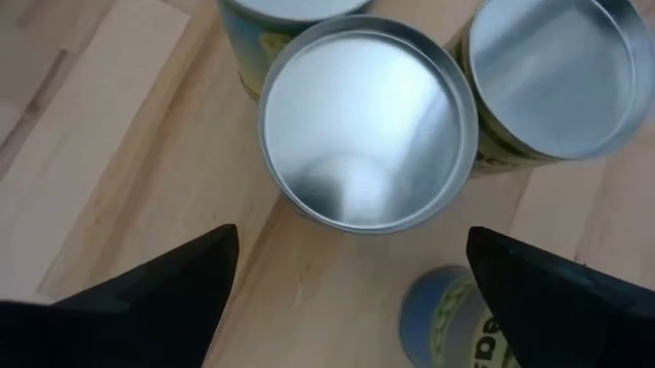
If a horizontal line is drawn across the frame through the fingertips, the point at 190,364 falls below it.
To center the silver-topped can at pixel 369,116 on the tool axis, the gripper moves 0.002 metres right and 0.041 metres up.
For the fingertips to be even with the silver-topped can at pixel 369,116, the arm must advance 0.009 metres.
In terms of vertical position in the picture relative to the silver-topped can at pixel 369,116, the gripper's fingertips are further down.
